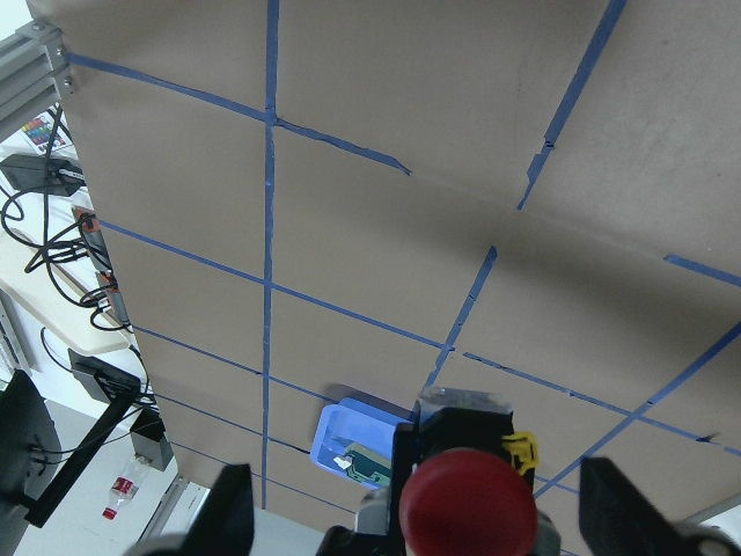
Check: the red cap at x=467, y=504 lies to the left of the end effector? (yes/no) No.
